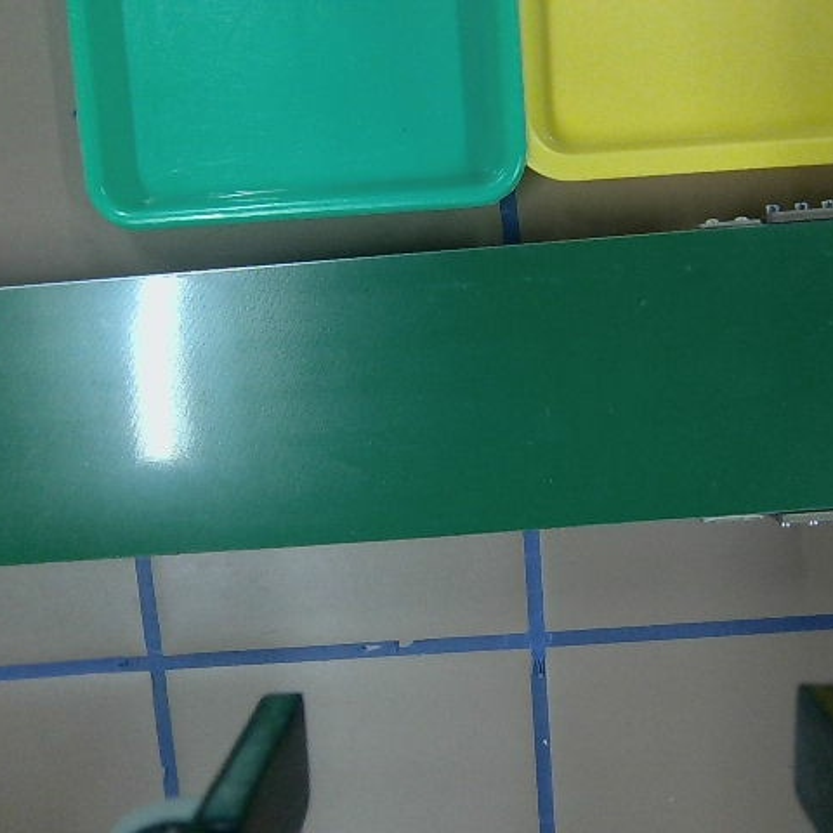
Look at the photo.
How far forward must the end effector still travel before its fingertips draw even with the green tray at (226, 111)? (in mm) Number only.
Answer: 334
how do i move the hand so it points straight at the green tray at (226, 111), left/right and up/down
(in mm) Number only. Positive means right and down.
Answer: [-164, -200]
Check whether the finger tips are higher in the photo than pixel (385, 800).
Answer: yes
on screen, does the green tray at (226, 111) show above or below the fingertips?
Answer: above
